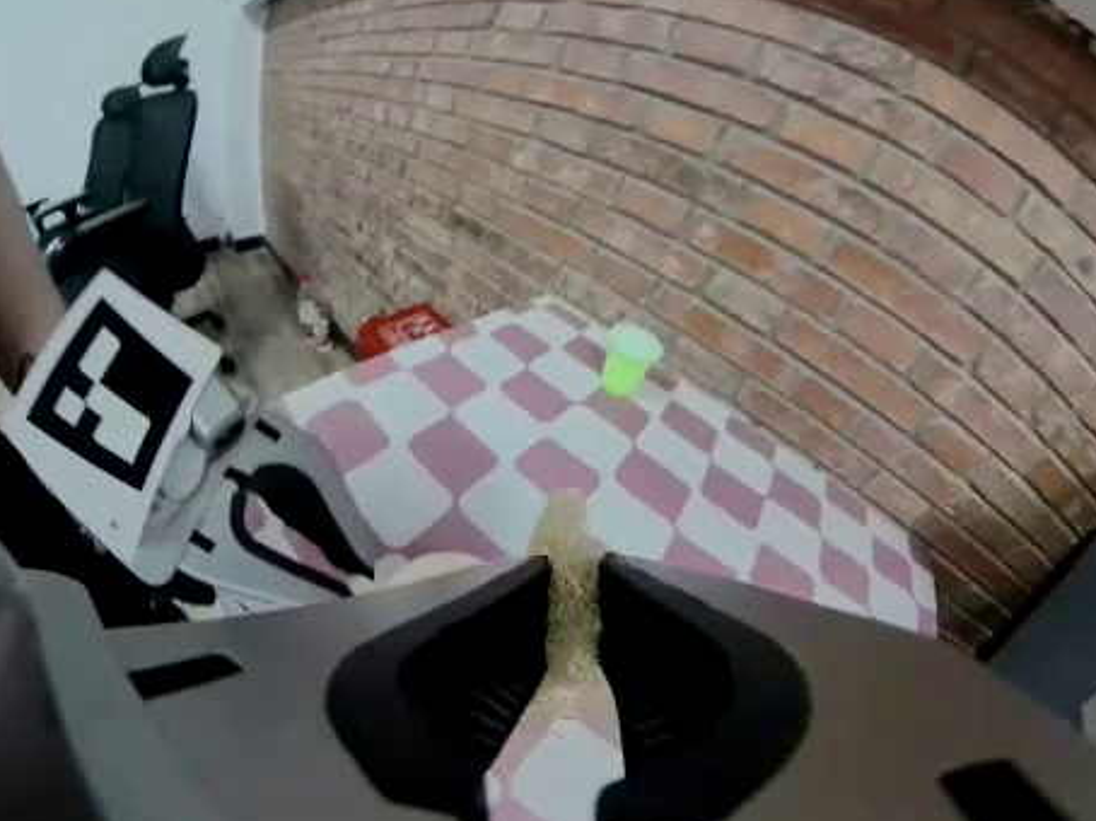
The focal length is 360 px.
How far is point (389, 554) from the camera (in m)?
0.271
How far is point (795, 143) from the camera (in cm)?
36.6
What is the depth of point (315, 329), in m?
1.356
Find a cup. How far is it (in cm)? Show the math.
Location: (633, 348)
Edges: (604, 384), (643, 332)
Size in the image = sqrt((643 - 604)^2 + (384 - 332)^2) = 65 px
Actual size: about 8.8 cm
Depth = focal length * actual size / size in the image = 360 * 8.8 / 65 = 48.7 cm
